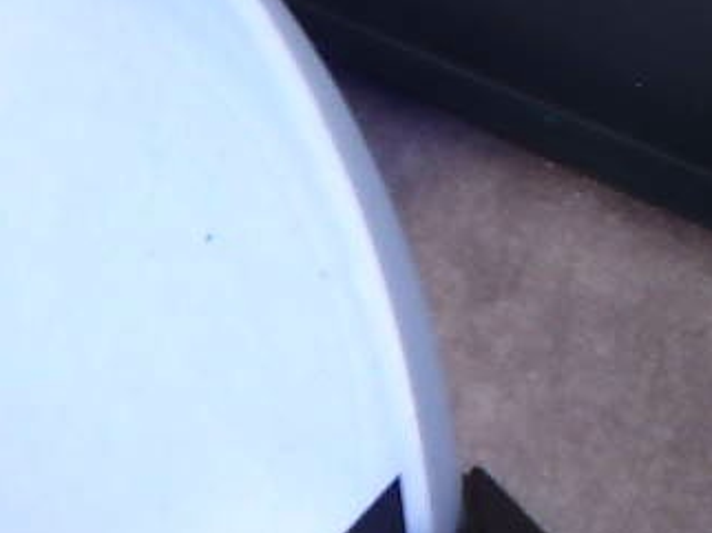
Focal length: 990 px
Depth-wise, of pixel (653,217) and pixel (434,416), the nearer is pixel (434,416).
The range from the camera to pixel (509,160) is 26 centimetres.
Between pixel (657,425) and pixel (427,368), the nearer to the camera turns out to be pixel (427,368).
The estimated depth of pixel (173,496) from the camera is 17 centimetres.
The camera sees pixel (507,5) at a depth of 27 centimetres.
